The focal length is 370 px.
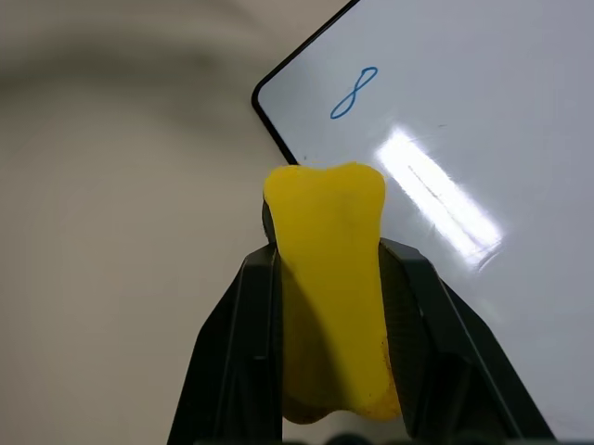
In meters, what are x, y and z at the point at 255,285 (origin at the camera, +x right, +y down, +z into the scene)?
(-0.007, 0.013, 0.074)

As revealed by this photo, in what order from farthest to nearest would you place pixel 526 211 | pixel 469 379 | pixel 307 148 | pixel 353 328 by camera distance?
pixel 307 148
pixel 526 211
pixel 353 328
pixel 469 379

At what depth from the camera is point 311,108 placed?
20.9cm

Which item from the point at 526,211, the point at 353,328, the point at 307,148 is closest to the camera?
the point at 353,328

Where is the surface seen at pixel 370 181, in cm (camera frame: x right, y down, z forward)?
(2.2, -1.2, 10.4)

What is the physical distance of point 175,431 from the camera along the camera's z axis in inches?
2.13

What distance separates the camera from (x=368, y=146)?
186mm

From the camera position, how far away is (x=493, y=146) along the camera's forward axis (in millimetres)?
159

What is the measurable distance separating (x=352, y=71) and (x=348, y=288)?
152 millimetres

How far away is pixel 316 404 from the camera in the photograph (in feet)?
0.268

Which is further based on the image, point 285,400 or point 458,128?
point 458,128

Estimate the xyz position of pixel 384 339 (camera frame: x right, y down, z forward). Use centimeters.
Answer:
(2.2, 2.8, 8.6)

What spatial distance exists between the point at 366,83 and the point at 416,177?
0.205 ft

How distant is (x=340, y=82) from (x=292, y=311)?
0.512 ft

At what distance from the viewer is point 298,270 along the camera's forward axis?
0.091m

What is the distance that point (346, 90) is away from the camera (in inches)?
7.92

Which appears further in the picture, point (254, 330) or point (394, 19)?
point (394, 19)

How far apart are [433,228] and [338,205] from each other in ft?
0.260

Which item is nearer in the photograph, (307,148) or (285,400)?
(285,400)

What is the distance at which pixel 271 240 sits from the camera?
104mm

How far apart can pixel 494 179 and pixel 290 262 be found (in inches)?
4.36

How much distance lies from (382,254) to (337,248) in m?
0.011

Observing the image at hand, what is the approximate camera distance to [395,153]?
178mm
